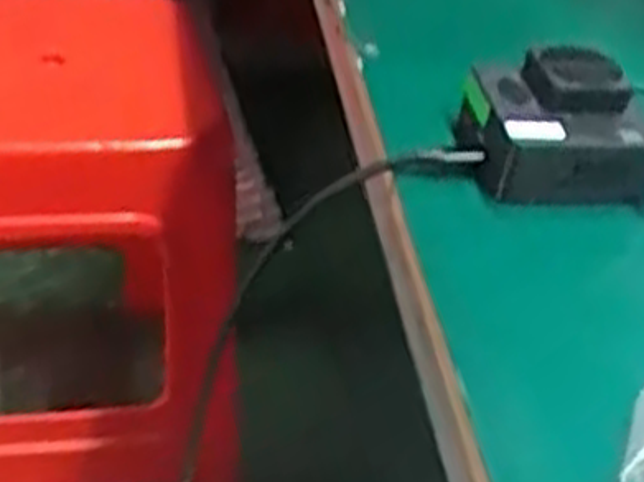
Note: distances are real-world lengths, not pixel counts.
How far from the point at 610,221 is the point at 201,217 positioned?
18.70 inches

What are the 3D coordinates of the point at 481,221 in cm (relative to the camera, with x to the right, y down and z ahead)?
(6.8, -0.9, 53.0)

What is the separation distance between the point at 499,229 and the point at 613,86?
3.16 inches

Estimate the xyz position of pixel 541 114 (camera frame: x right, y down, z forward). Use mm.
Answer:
(95, -55, 541)

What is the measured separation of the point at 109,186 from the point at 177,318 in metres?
0.145

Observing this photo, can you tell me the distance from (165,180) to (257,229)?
1.746 feet

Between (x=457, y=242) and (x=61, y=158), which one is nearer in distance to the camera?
(x=457, y=242)

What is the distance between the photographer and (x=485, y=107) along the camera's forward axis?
55.0cm

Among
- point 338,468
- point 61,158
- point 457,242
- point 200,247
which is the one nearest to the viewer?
point 457,242

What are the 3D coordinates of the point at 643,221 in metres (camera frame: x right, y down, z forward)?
(0.141, -0.009, 0.549)

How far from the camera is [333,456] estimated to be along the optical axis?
1.274 meters

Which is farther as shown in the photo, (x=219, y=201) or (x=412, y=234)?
(x=219, y=201)

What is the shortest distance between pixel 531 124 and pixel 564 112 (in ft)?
0.054

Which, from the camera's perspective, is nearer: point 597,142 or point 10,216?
point 597,142

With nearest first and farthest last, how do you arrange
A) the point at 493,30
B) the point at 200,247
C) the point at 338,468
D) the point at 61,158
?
the point at 493,30 < the point at 61,158 < the point at 200,247 < the point at 338,468

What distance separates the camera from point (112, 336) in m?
1.337

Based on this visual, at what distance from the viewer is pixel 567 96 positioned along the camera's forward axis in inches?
20.89

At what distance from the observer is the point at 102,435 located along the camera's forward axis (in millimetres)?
1123

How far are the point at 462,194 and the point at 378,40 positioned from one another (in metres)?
0.124

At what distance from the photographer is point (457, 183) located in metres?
0.537

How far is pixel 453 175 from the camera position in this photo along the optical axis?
540mm

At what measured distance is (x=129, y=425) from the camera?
1125 millimetres

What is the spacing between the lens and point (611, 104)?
1.777 feet
